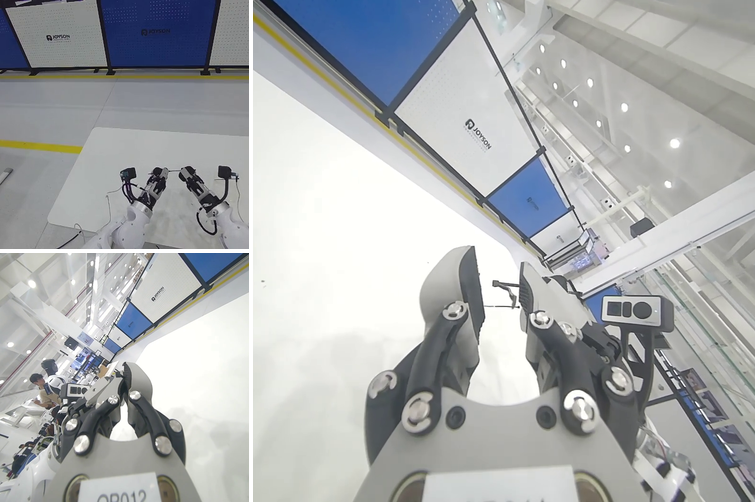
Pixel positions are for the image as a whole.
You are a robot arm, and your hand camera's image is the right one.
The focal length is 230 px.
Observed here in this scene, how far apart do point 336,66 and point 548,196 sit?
223.4cm

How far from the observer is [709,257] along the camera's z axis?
11.669 ft

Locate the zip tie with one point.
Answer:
[504,286]

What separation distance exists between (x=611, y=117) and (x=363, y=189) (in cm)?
536.0

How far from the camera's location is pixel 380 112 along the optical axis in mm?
1850

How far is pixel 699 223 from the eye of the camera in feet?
8.430

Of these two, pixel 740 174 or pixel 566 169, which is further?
pixel 566 169

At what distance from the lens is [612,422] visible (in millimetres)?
61

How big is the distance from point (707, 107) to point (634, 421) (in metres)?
4.359

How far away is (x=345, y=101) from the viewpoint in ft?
5.216

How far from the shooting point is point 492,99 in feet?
6.517

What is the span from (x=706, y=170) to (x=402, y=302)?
4.368 meters

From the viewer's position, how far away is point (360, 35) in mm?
1521

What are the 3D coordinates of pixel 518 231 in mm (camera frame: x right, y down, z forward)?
(218, -277, 3126)

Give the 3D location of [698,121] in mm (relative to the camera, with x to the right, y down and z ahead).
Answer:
(2663, -1780, 3027)

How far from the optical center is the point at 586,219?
436.2cm

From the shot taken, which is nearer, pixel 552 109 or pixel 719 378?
pixel 719 378

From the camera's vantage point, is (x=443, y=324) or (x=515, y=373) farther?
(x=515, y=373)
